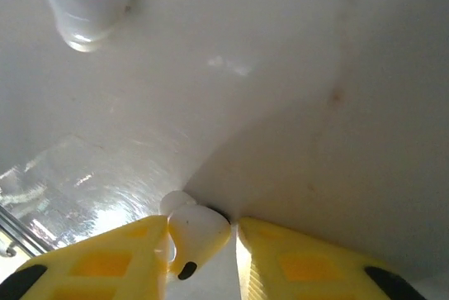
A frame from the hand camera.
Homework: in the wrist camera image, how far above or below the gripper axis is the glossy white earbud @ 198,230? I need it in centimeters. up by 0.4 centimeters
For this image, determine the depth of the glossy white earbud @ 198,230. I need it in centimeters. 8.9 centimeters
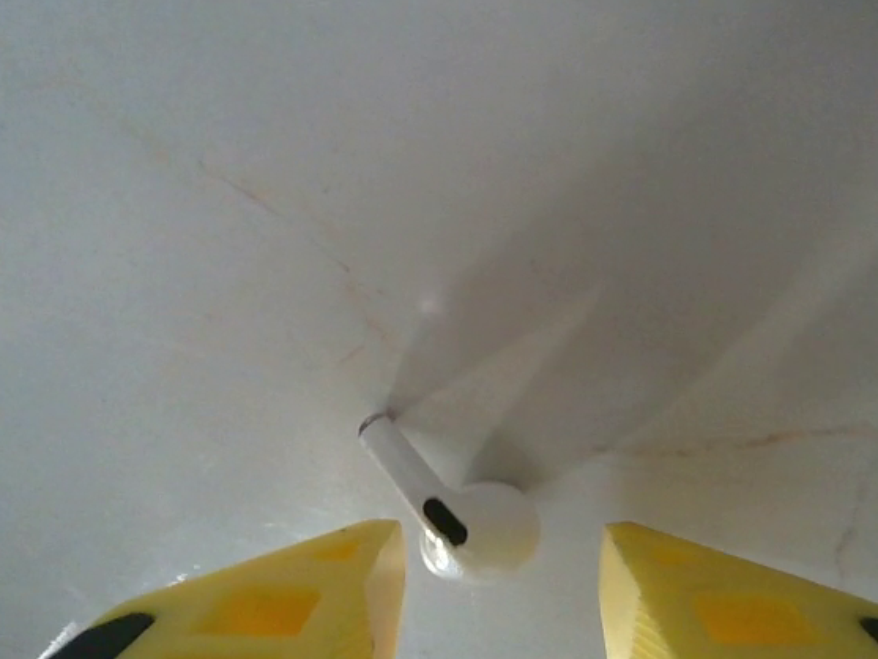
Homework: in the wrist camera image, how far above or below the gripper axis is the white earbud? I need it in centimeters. up by 0.6 centimeters
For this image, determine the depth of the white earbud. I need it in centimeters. 9.0 centimeters
